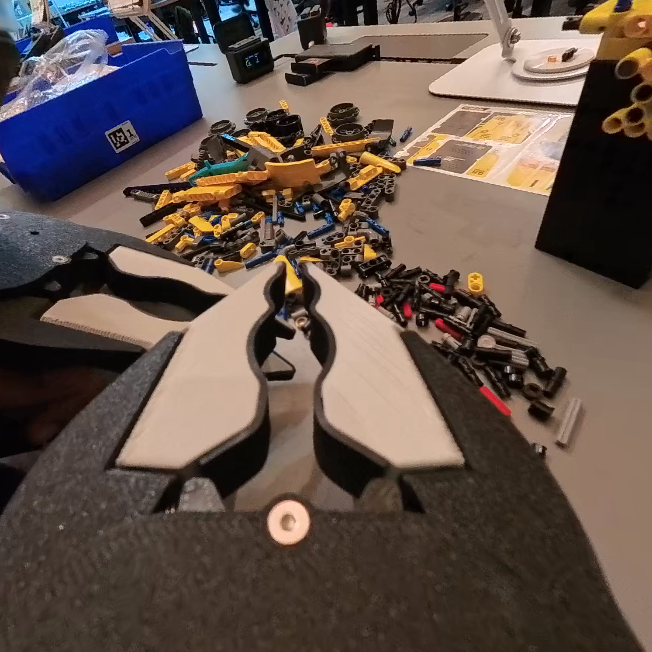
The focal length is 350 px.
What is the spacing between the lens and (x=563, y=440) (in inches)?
6.26

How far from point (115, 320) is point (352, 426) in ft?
0.36

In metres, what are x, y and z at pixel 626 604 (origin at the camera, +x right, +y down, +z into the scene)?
(0.097, 0.089, 0.130)

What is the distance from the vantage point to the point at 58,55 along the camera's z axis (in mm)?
393

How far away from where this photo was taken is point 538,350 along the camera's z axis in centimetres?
18.5

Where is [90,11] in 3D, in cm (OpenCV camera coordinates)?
(-309.6, -414.7, 406.6)

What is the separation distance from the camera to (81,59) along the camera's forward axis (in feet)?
1.29

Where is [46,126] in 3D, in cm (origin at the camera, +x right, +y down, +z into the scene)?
(-34.3, -24.5, 38.6)

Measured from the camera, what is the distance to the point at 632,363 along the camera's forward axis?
0.586ft

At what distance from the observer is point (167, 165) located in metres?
0.44

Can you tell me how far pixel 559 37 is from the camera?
44.1 cm

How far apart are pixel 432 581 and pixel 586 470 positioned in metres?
0.14

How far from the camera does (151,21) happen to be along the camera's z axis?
1.00 m

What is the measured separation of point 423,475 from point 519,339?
15.0 centimetres

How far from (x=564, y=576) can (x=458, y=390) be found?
35mm

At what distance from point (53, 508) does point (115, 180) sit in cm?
51.1

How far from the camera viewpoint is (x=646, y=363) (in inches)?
6.97

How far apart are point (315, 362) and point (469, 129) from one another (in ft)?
0.97
